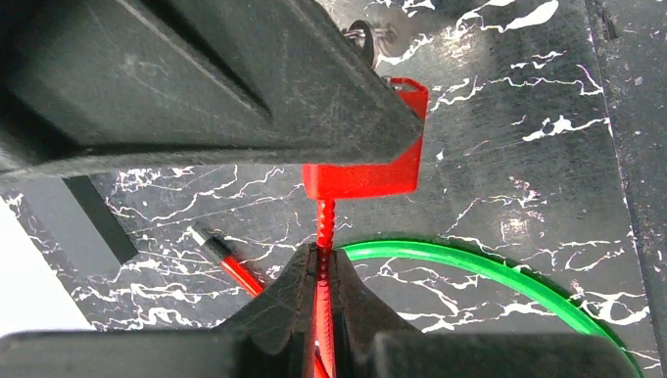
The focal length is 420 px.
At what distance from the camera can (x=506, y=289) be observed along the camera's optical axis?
309mm

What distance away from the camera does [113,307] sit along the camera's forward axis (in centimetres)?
58.3

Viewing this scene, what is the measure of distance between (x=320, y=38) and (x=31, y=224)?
0.651m

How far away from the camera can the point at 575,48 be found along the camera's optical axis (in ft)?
0.750

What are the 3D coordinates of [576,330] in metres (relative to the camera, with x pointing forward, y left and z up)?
(0.295, -0.172, -0.100)

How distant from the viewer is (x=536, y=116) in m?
0.251

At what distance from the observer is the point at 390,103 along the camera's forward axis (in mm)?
88

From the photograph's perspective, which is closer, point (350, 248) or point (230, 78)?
point (230, 78)

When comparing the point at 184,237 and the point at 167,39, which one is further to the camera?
the point at 184,237

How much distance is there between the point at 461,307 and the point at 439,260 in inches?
2.01

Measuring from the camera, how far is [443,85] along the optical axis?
266mm

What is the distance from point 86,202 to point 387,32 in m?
0.380

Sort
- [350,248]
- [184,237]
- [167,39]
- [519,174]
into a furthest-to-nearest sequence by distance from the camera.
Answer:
[184,237], [350,248], [519,174], [167,39]

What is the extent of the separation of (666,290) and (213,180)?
1.148ft

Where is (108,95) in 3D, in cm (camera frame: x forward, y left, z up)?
(8.7, 4.7, 1.9)

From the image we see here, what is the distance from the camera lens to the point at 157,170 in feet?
1.360

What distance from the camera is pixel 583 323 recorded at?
28.7 cm
